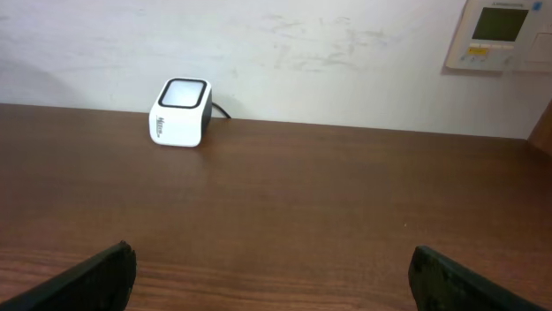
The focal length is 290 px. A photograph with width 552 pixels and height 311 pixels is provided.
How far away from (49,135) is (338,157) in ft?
1.71

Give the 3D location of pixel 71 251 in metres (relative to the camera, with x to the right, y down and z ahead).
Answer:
(-0.212, 0.100, 0.292)

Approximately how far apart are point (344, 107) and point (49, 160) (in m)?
0.55

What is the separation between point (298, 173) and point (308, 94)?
0.726 ft

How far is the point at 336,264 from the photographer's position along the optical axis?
0.30m

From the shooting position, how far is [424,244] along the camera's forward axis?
338 mm

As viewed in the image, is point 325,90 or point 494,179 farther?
point 325,90

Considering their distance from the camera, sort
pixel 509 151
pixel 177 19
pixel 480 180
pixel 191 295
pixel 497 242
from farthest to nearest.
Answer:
pixel 509 151 > pixel 177 19 > pixel 480 180 > pixel 497 242 > pixel 191 295

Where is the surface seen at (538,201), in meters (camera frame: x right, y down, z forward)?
(0.398, 0.069, 0.437)

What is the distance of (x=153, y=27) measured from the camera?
1.785 ft

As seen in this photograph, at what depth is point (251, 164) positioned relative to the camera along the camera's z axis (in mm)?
468

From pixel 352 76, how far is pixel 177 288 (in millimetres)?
496

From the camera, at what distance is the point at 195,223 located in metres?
0.34

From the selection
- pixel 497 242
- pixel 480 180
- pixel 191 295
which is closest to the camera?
pixel 191 295

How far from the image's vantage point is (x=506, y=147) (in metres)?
0.60

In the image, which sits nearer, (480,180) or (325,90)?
(480,180)

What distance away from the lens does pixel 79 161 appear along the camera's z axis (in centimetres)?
44.1

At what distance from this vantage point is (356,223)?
0.36 metres

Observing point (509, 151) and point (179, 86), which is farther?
point (509, 151)

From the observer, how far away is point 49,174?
405 mm

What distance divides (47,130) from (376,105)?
0.65 meters

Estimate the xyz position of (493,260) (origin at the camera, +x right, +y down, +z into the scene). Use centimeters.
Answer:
(24.5, 11.8, 32.5)

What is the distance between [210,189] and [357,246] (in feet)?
0.68
